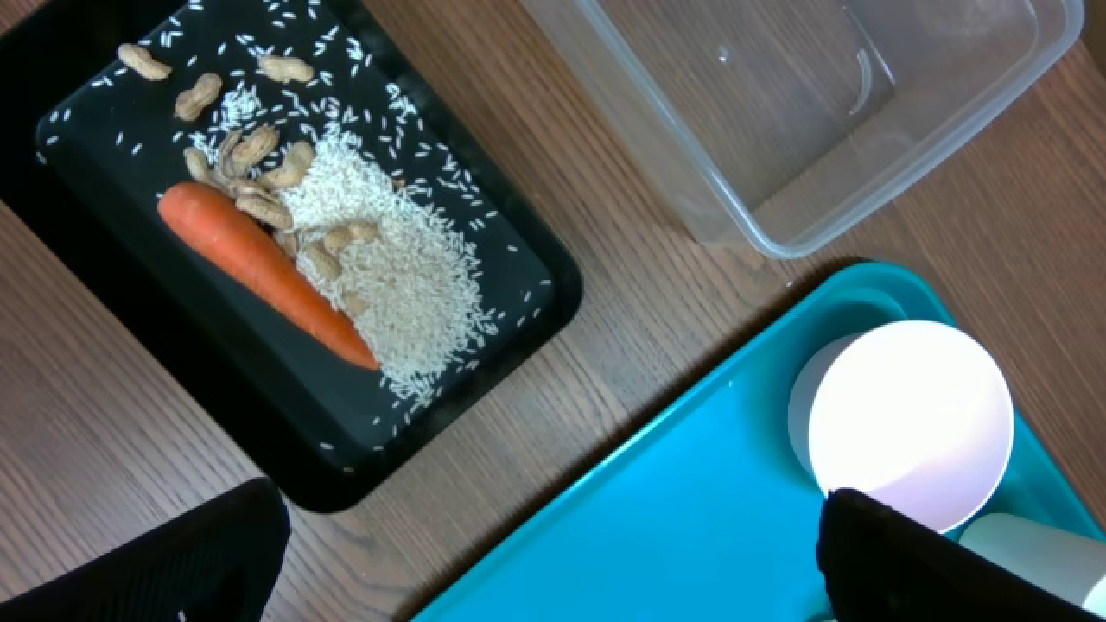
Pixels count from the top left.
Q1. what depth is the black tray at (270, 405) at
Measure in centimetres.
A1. 30.9 cm.

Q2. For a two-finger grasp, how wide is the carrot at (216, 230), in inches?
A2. 1.0 in.

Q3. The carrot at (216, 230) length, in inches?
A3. 5.3 in.

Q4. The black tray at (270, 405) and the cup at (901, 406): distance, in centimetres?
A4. 36.5 cm.

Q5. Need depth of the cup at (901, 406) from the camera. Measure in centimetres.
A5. 33.2 cm.

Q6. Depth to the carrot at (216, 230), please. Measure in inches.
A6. 11.0 in.

